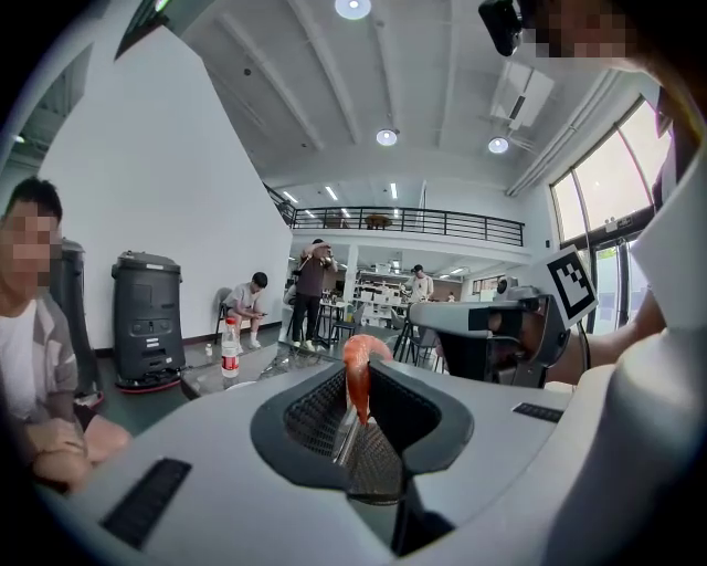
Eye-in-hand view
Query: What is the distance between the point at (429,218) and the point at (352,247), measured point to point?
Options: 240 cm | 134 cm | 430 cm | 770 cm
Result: 240 cm
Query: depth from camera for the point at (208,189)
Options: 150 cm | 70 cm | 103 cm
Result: 150 cm
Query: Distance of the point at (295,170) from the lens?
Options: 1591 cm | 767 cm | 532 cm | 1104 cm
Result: 532 cm
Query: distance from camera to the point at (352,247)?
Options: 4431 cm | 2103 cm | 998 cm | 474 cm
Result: 474 cm
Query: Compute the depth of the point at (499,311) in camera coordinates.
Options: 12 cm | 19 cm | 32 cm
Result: 12 cm
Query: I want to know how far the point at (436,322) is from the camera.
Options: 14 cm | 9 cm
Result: 14 cm
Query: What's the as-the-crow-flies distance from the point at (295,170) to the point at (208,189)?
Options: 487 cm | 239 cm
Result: 487 cm
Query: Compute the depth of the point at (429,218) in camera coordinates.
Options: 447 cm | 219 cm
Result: 447 cm
